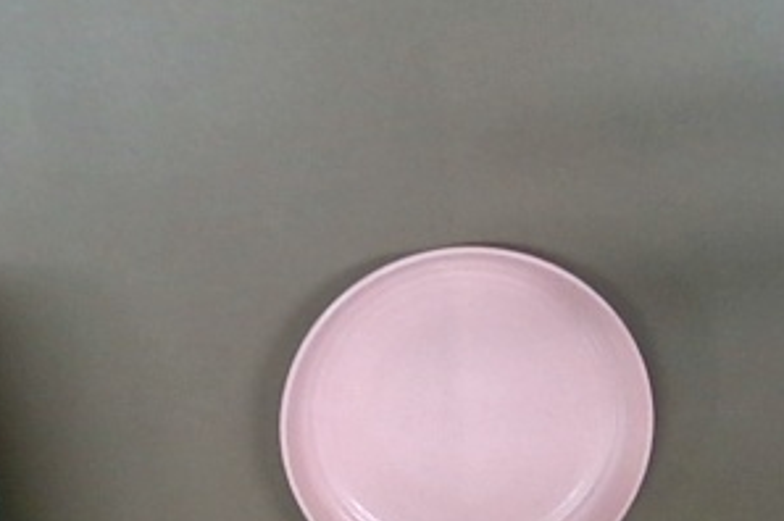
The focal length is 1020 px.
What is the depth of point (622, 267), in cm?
55.1
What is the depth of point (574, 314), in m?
0.55
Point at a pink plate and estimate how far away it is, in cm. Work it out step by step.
Location: (469, 422)
Edges: (280, 423), (653, 423)
Apparent span = 653 - 280 = 373 px
Real span ≈ 20.2 cm
Distance = focal length × real span / apparent span = 1020 × 20.2 / 373 = 55.2 cm
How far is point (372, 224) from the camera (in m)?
0.55
